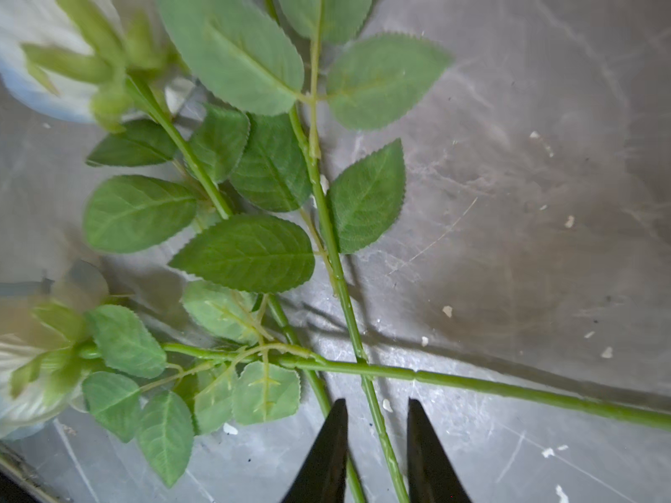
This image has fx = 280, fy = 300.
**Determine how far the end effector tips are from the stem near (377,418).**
Roughly 53 mm.

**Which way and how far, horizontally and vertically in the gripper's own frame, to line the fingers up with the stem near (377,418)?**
2 mm to the right / 44 mm down.

